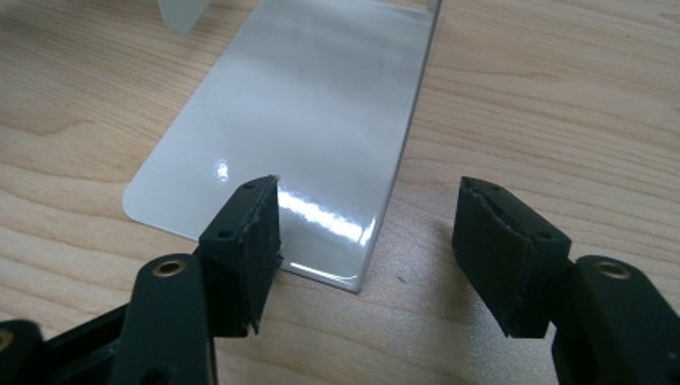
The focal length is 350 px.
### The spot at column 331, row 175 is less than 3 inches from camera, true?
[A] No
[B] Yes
A

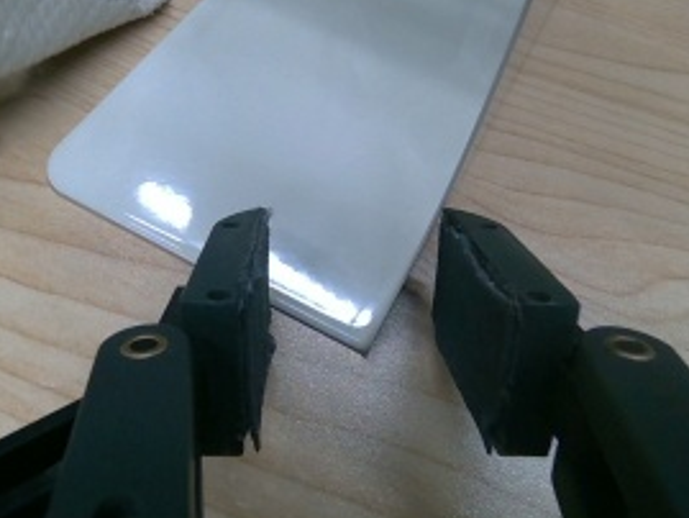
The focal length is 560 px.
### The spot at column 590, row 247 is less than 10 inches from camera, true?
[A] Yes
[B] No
A

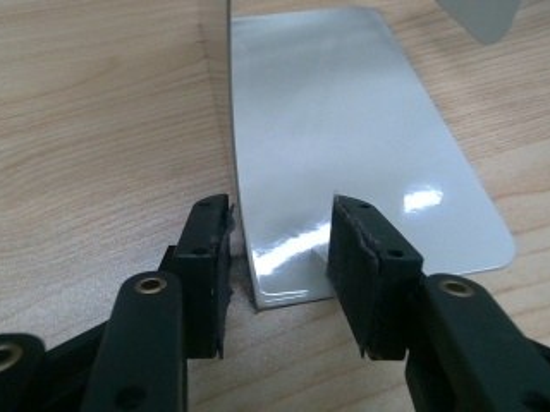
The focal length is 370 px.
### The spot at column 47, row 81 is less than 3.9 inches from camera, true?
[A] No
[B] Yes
A

